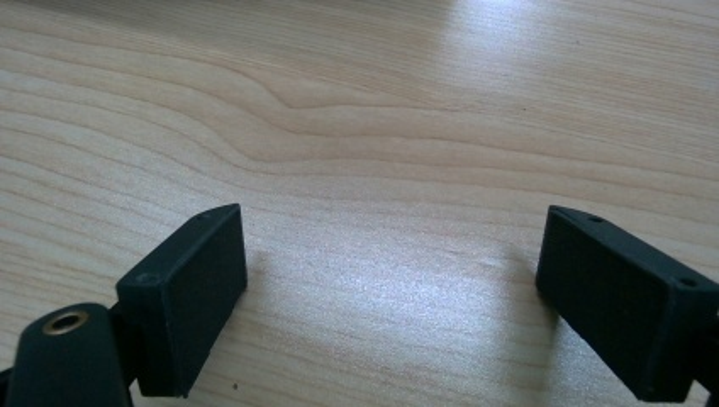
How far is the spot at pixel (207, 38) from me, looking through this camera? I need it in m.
0.152 m

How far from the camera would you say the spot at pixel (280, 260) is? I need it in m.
0.106 m

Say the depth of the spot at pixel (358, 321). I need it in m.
0.097 m

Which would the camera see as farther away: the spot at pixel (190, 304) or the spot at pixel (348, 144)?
The spot at pixel (348, 144)

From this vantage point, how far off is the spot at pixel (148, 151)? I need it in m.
0.124 m

